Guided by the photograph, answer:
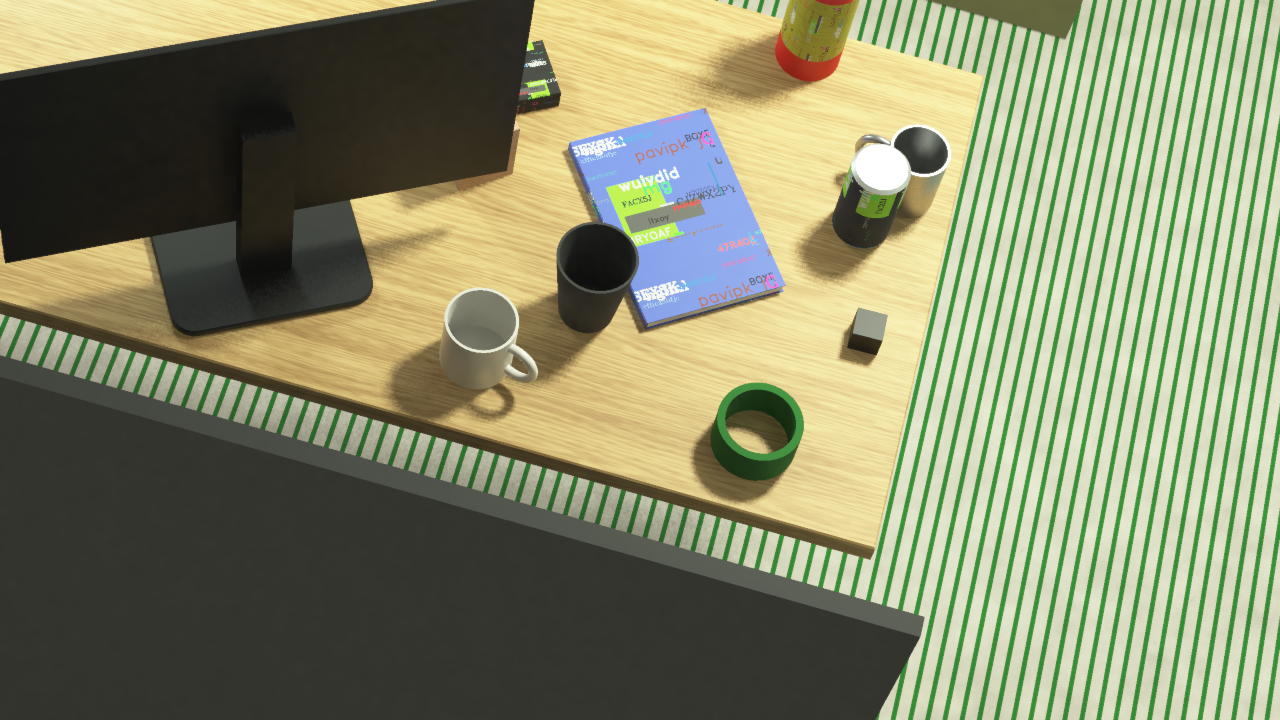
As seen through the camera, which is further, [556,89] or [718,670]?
[556,89]

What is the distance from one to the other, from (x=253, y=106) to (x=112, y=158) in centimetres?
15.0

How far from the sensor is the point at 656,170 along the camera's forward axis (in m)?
3.19

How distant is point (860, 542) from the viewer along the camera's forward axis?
3017 millimetres

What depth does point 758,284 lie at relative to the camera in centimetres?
313.6

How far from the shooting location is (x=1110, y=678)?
398.8 centimetres

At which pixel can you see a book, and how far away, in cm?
(678, 216), 316.4 cm

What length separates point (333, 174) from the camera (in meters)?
2.98

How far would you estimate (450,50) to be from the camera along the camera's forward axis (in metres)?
2.84

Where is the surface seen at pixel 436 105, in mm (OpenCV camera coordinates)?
(-208, -260, 2921)

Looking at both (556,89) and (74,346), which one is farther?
(74,346)

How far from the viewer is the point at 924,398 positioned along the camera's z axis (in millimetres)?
4164

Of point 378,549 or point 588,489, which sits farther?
point 588,489

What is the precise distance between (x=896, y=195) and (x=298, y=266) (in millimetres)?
651

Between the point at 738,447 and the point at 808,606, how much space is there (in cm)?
53.2

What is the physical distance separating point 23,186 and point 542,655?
2.289ft

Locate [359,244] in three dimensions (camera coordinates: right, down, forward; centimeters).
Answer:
(-30.4, -12.5, 310.0)

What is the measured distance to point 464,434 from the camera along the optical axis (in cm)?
302.2
